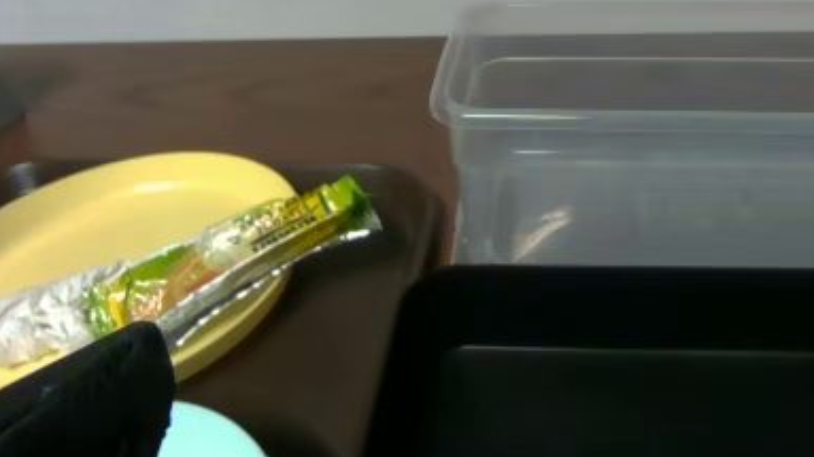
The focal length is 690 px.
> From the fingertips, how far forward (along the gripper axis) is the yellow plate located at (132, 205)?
roughly 10.9 in
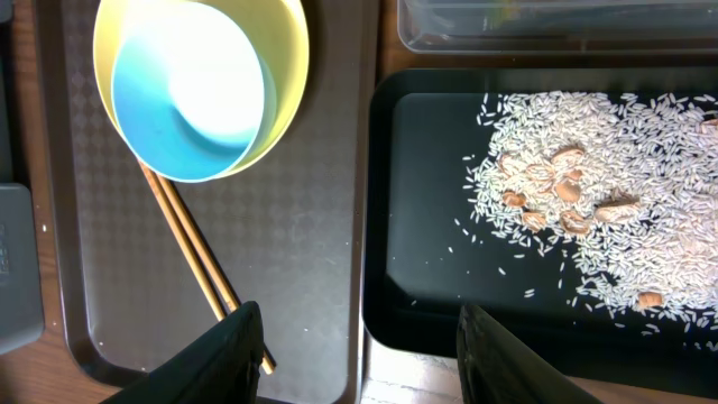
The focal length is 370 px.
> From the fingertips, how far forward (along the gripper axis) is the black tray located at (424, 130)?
roughly 7.4 in
